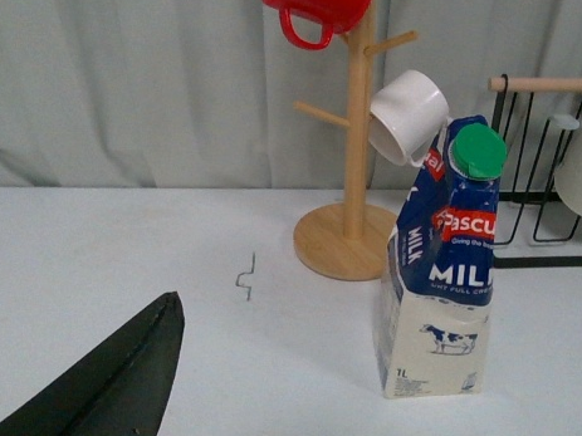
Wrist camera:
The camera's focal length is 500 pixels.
left/right distance from the fingertips to the cap seen at (479,150)
Best guess: 7.4 cm to the right.

left/right distance from the fingertips to the cup seen at (410,109)
Best guess: 6.3 cm to the right.

I want to know how far the cap seen at (479,150) is from the camera.
The cap seen at (479,150) sits about 28.2 cm away.

Estimate the distance from the camera to the cup seen at (410,109).
Looks like 46.3 cm.

